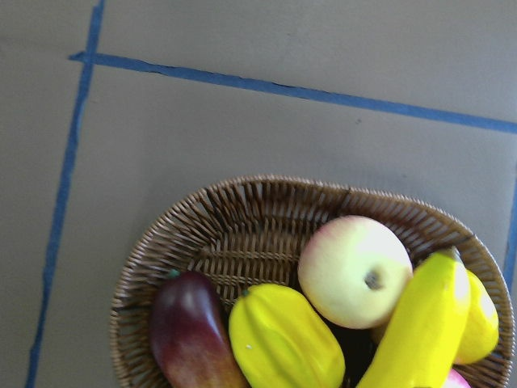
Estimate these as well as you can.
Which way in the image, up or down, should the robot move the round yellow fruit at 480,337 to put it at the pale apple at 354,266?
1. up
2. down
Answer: 1. up
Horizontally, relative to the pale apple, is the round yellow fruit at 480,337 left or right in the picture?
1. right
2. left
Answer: 1. right
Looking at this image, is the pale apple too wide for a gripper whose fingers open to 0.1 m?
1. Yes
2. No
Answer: 2. No
